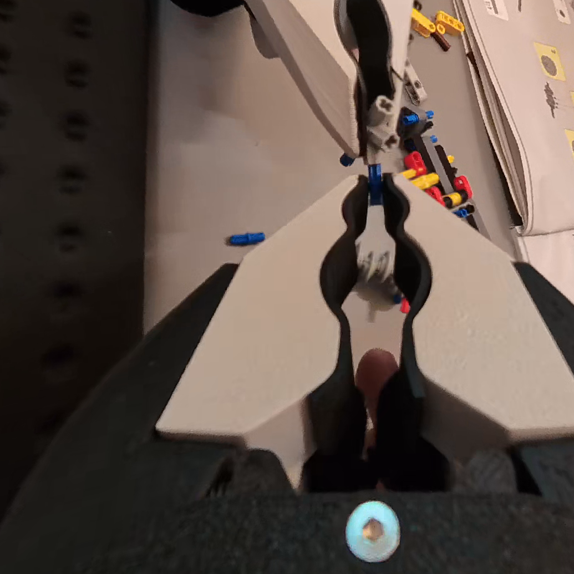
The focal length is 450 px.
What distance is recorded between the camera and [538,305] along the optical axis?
77mm

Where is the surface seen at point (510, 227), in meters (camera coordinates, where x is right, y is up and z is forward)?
(0.162, 0.043, 0.292)

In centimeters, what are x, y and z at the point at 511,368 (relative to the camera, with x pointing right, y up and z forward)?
(3.7, -1.3, 6.9)

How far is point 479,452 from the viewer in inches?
2.35

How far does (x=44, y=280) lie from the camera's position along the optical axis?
0.176 metres

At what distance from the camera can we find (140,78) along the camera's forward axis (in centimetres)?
19.8

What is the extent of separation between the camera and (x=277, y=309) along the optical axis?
0.088 meters

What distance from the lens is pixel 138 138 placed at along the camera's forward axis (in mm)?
196

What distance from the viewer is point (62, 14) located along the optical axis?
184 mm

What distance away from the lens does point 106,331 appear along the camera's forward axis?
7.18 inches

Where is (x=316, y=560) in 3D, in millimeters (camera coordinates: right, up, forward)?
(4, -28, 52)

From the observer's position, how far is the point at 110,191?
0.187 meters
